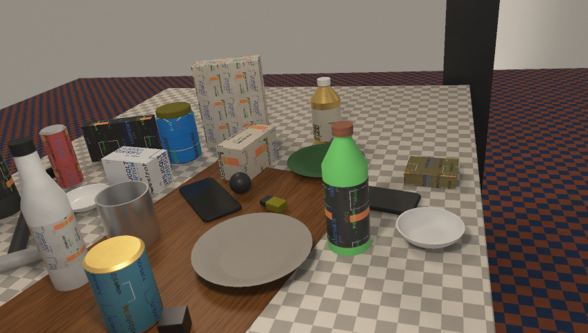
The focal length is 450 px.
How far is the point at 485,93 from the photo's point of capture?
54.76 inches

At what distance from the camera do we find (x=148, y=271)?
1.853 feet

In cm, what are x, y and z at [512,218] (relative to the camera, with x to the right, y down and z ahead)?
(111.1, 26.2, 227.3)

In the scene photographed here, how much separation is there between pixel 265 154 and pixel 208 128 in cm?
20.3

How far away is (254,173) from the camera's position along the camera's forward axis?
3.076 feet

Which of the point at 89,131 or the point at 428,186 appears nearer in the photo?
the point at 428,186

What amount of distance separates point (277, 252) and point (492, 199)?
6.815ft

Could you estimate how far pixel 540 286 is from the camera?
1.832 metres

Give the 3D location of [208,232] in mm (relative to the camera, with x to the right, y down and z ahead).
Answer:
(-139, 108, 726)

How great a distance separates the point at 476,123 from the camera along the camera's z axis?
1.441 m

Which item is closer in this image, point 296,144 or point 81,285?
point 81,285

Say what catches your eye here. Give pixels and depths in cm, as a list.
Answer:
- bottle [346,193]: 62.8 cm
- can [123,284]: 53.5 cm
- box [431,172]: 82.8 cm

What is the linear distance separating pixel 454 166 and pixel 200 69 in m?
0.590

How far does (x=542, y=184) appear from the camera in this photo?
8.296 feet

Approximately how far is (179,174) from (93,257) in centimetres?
45.7

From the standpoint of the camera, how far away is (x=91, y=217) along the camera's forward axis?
2.824 ft

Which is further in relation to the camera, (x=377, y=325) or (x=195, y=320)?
(x=195, y=320)

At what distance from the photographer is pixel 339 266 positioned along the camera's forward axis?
0.657m
